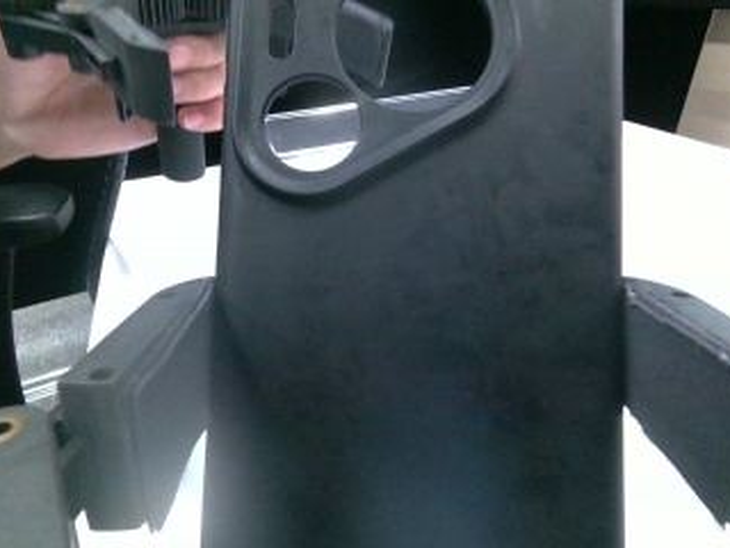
Which object lies further away from the lens, pixel column 286, row 295 or pixel column 712, row 174?
Pixel column 712, row 174.
Please estimate how far pixel column 712, row 174 lies from pixel column 493, row 270. Roughly is fine. Say it as you would aloud.
Seventeen inches.
Give an estimate of the distance between pixel column 601, row 55 and pixel column 213, row 512. Roughly is fine. Say it as you would aloud.
Four inches.
What's the range from the camera to pixel column 213, row 512? Roughly is fine. Say it as you would aloud.
Three inches.
At what distance from the camera does pixel column 576, row 485 appear? Roughly is fine. Say it as you would aloud.
Three inches.
